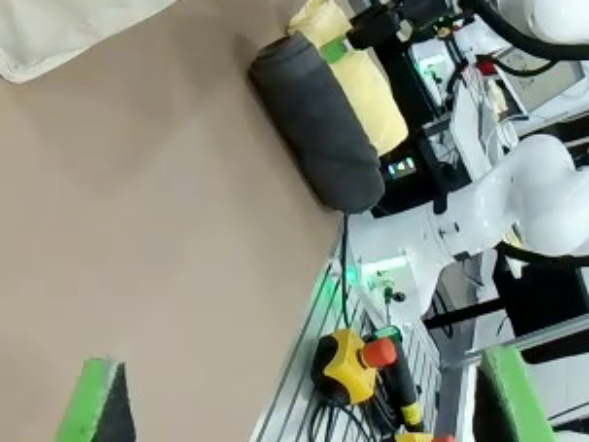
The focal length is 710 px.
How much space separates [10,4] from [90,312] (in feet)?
0.637

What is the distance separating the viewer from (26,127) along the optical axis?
0.420 m

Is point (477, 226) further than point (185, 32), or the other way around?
point (477, 226)

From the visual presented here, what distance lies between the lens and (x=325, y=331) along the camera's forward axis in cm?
100.6

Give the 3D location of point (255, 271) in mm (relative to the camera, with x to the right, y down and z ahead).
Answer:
(-33, 43, 604)

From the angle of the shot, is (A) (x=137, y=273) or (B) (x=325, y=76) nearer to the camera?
(A) (x=137, y=273)

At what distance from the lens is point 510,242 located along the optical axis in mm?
1114

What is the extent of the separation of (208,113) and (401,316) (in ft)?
2.194

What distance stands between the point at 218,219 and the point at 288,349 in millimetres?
129

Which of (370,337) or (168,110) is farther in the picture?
(370,337)

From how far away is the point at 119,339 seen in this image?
1.414 ft

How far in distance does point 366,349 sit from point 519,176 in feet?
1.211

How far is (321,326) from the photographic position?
0.996m

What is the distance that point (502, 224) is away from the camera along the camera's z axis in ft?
3.580

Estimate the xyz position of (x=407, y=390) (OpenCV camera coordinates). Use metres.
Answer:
(0.175, 0.264, 1.069)

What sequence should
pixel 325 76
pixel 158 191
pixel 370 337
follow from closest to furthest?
pixel 158 191
pixel 325 76
pixel 370 337

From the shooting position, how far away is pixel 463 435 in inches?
49.29

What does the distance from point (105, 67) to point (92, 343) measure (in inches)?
8.58

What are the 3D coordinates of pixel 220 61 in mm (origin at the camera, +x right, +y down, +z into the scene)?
(-73, -157, 682)

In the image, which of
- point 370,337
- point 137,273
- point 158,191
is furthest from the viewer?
point 370,337

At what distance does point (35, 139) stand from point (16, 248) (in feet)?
0.259

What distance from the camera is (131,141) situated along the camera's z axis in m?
0.514

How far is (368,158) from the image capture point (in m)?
0.755
